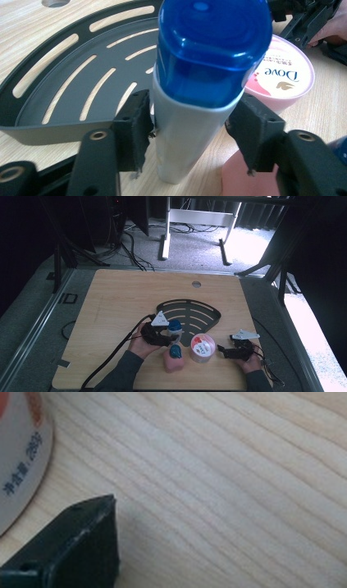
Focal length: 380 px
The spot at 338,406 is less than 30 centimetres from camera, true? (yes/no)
yes
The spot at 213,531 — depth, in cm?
10.8 centimetres
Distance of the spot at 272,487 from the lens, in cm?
11.3 centimetres
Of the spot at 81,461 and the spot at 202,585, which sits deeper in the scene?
the spot at 81,461
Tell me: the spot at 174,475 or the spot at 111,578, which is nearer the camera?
the spot at 111,578
